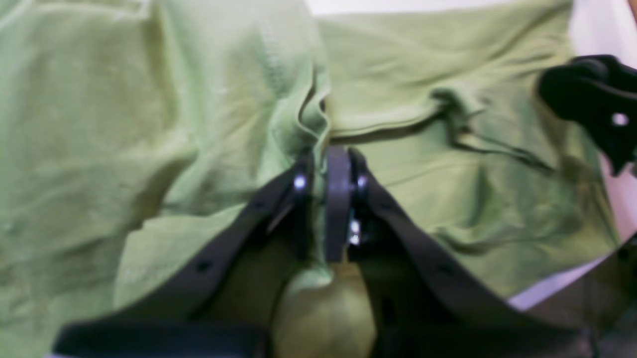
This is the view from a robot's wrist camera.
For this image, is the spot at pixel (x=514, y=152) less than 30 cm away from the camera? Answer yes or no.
Yes
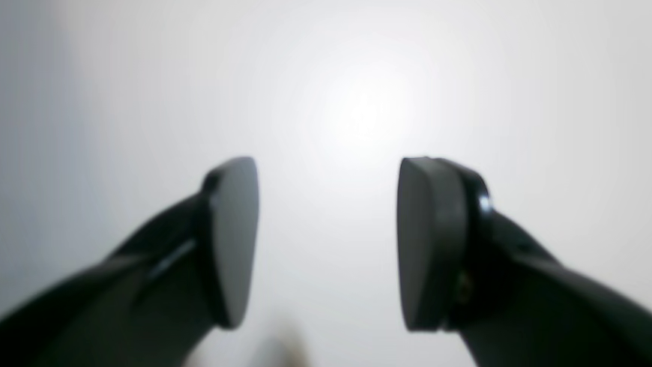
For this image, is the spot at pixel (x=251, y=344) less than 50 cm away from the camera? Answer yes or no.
Yes
